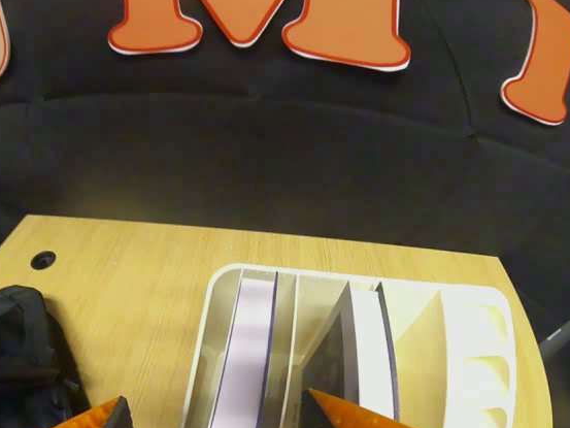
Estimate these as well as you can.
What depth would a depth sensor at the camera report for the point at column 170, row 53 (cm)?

35.8 centimetres

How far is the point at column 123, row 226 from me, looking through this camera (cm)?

62.1 centimetres

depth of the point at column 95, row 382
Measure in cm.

34.4 centimetres

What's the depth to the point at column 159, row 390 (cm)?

36.2 centimetres

